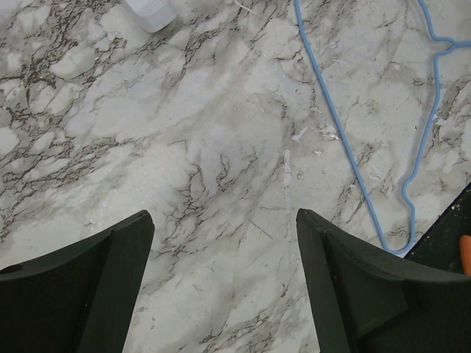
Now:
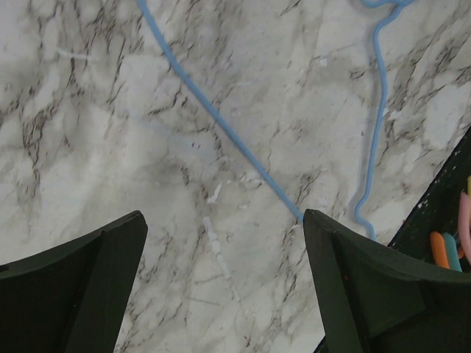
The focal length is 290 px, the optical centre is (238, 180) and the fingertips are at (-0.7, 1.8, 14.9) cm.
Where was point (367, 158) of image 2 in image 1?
[417, 148]
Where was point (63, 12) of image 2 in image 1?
out of view
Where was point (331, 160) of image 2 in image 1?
[390, 140]
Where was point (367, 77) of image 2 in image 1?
[425, 87]
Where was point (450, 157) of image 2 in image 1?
out of view
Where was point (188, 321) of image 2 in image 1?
[241, 244]
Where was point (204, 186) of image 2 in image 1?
[294, 124]
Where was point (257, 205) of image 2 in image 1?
[328, 155]
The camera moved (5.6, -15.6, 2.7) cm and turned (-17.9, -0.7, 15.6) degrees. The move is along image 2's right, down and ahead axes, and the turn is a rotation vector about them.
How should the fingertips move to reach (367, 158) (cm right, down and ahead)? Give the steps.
Match in image 1: (417, 148)
Lens distortion: small
Corrected for the turn = (417, 148) rotated by (17.9, 0.7, -15.6) degrees = (413, -6)
Shift in y = -6 − 158 = -164 px
Pixels from centre = -6 − 180 = -186 px
Depth = (focal length × move down − pixels from centre × move ahead) ÷ shift = (290 × (-15.6) − (-186) × 2.7) ÷ (-164) = (-4524 − (-502.2)) ÷ (-164) = -4021.8 ÷ (-164) = 24.5 cm
Right of the camera = (x − centre x) × depth ÷ focal length = (367 − 238) × 24.5 ÷ 290 = 10.9 cm
Down from the camera = (y − centre y) × depth ÷ focal length = (158 − 180) × 24.5 ÷ 290 = -1.9 cm
From the fingertips = (right, down, depth) − fingertips = (10.9, -1.9, 24.5) − (-0.7, 1.8, 14.9) = (11.6, -3.7, 9.6) cm
Between the fingers? no
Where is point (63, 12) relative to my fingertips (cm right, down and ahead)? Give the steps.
Match in image 1: out of view, so can't triangulate
Estimated depth ≈ 17.4 cm
Right of the camera ≈ -10.6 cm
Down from the camera ≈ -10.2 cm
From the fingertips = (right, down, depth) − fingertips = (-10.6, -10.2, 17.4) − (-0.7, 1.8, 14.9) = (-9.9, -12.0, 2.5) cm
Between the fingers? no
